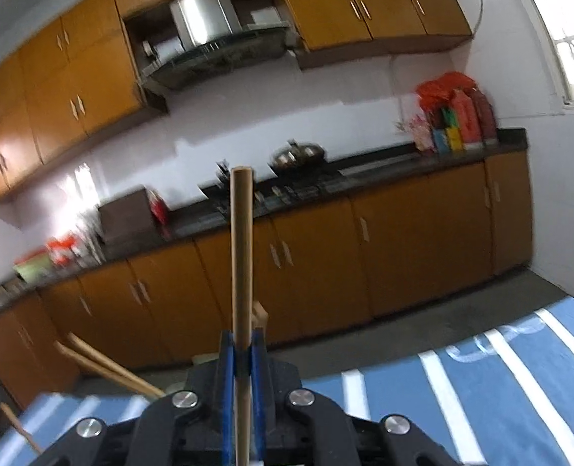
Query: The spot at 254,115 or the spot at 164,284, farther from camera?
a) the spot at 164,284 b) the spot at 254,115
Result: b
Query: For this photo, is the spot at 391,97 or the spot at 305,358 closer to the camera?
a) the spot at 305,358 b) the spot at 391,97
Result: a
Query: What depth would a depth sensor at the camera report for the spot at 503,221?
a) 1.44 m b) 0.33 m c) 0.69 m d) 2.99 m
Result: a
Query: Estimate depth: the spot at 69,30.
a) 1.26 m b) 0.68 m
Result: a
